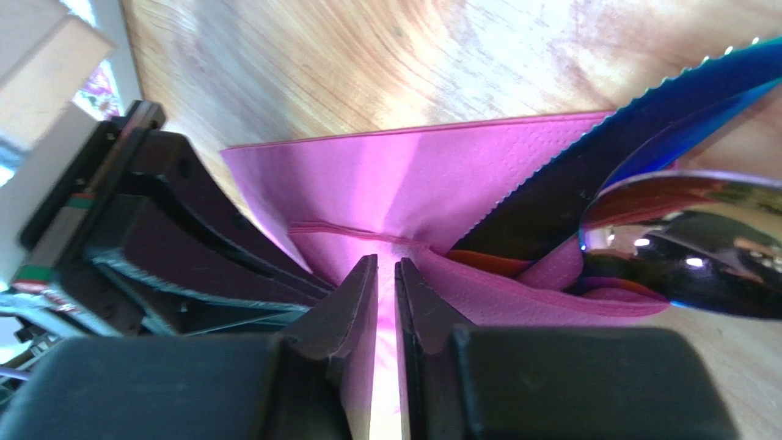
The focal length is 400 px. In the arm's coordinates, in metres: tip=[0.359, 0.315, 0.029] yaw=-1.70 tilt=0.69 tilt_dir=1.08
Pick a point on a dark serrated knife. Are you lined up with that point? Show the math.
Dark serrated knife: at (655, 129)
Going straight down, the gripper lands at: (396, 252)
Error right in the image ≈ 0.066 m
Error up in the image ≈ 0.070 m
Image right, in the arm's axes = (cos(yaw), sin(yaw)) = (cos(-1.70), sin(-1.70)) = (-0.129, -0.992)
Image up, in the arm's axes = (-sin(yaw), cos(yaw)) = (0.992, -0.129)
Move = error right × image right + error up × image up = 0.066 × (-0.129, -0.992) + 0.070 × (0.992, -0.129) = (0.061, -0.075) m
Target = tip + move = (0.359, 0.315) + (0.061, -0.075) = (0.420, 0.240) m
Length of the move = √(0.061² + (-0.075)²) = 0.097 m
Lined up (within 0.02 m)? 0.097 ≥ 0.02, so no
